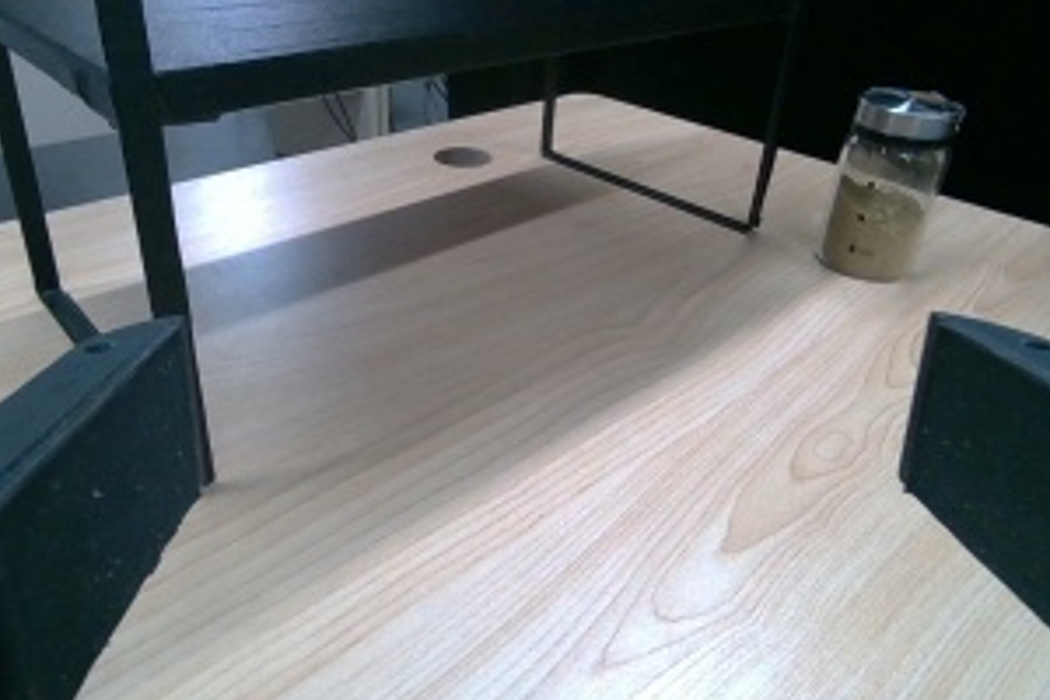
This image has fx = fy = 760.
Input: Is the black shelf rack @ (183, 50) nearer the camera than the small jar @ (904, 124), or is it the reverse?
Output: The black shelf rack sits closer.
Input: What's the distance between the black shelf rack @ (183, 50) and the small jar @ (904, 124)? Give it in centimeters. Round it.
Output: I'd say 47 centimeters.
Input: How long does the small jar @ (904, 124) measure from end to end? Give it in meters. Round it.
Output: 0.13 meters, roughly.
